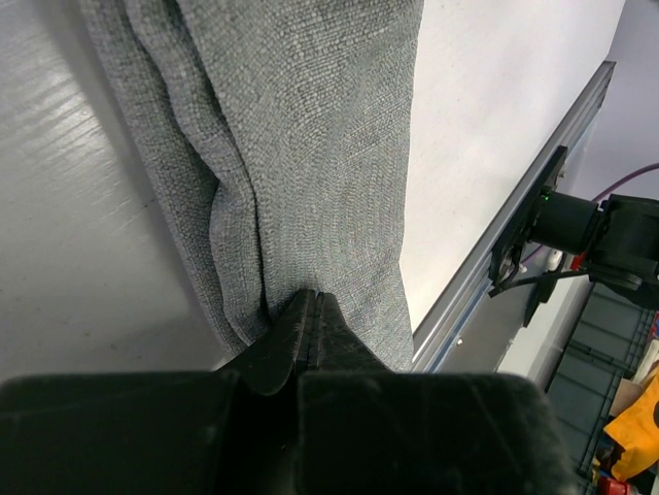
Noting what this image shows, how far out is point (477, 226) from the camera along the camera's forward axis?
33.0 centimetres

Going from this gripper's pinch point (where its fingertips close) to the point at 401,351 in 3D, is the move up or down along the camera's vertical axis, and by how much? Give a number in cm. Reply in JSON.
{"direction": "down", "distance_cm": 3.8}

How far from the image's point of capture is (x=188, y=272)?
10.4cm

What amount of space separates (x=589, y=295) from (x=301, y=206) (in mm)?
2693

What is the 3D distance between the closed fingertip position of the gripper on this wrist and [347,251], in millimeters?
21

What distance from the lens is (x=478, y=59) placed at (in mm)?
205

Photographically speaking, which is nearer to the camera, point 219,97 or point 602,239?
point 219,97

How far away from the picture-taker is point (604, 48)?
491 mm

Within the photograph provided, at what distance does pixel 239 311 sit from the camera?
116mm

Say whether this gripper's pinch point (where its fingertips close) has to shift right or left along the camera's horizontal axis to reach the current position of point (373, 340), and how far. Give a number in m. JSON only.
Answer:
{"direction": "right", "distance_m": 0.025}

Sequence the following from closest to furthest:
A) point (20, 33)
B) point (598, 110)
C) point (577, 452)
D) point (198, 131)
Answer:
point (20, 33), point (198, 131), point (598, 110), point (577, 452)

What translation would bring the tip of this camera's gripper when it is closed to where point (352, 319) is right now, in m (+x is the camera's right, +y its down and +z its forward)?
(0.014, 0.012, 0.022)

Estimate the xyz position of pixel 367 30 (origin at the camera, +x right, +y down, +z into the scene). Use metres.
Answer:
(0.010, -0.062, 0.111)

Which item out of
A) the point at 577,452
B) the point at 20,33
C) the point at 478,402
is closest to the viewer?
the point at 478,402

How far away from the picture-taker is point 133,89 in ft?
0.245

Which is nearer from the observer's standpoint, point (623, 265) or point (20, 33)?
point (20, 33)

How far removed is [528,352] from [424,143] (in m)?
2.487

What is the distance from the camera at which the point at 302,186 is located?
0.117 m

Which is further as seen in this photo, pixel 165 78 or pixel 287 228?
pixel 287 228

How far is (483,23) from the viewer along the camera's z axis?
0.638ft

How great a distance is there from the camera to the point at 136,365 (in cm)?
10.6

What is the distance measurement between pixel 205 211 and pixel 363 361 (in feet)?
0.170

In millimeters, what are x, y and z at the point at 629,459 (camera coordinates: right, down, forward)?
(1377, 953, 1849)

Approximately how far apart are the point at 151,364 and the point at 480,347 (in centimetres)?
51.6

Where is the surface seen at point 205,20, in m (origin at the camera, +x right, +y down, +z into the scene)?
(-0.023, -0.042, 0.073)

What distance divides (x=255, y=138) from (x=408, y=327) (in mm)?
157

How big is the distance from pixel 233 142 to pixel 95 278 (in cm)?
4.3
